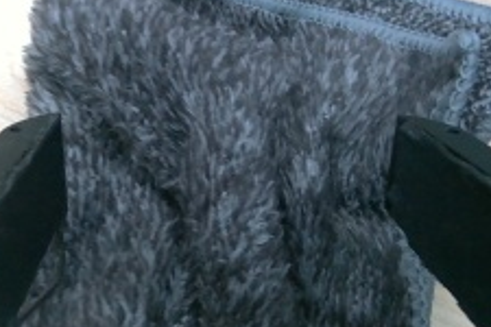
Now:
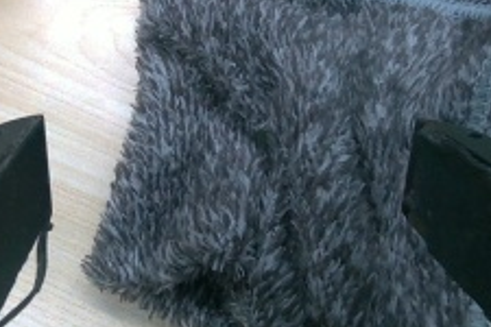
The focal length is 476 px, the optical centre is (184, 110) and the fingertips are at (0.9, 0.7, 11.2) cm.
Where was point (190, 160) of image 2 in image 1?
[86, 226]
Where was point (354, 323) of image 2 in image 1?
out of view
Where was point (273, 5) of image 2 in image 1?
[185, 35]
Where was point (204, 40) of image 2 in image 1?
[100, 78]
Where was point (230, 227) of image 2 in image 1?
[124, 324]
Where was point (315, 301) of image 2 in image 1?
out of view
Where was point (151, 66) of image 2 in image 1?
[41, 106]
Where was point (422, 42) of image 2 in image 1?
[363, 78]
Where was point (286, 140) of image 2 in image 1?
[195, 209]
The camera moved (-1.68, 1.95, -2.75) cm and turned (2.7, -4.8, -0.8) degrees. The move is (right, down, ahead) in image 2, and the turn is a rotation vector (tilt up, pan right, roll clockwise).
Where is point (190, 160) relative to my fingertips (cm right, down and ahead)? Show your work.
In image 1: (86, 226)
Lens distortion: small
Corrected for the turn = (86, 226) rotated by (-2.7, 4.8, 0.8) degrees = (124, 247)
Shift in y = 247 - 160 = 87 px
Pixels from centre = 247 - 110 = 137 px
Depth = (focal length * move down - pixels from centre * move ahead) / shift = (476 * 1.95 - 137 * (-2.75)) / 87 = (928.2 - (-376.75)) / 87 = 1304.95 / 87 = 15.0 cm
Right of the camera = (x - centre x) * depth / focal length = (190 - 184) * 15.0 / 476 = 0.2 cm
Down from the camera = (y - centre y) * depth / focal length = (160 - 110) * 15.0 / 476 = 1.6 cm
From the fingertips = (right, down, depth) - fingertips = (0.2, 1.6, 15.0) - (0.9, 0.7, 11.2) = (-0.7, 0.9, 3.8) cm
Between the fingers? no
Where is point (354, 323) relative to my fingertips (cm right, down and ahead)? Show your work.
In image 1: out of view, so can't triangulate
Depth ~ 11.8 cm
Right of the camera = (x - centre x) * depth / focal length = (354 - 184) * 11.8 / 476 = 4.2 cm
Down from the camera = (y - centre y) * depth / focal length = (323 - 110) * 11.8 / 476 = 5.3 cm
From the fingertips = (right, down, depth) - fingertips = (4.2, 5.3, 11.8) - (0.9, 0.7, 11.2) = (3.3, 4.6, 0.6) cm
Between the fingers? no
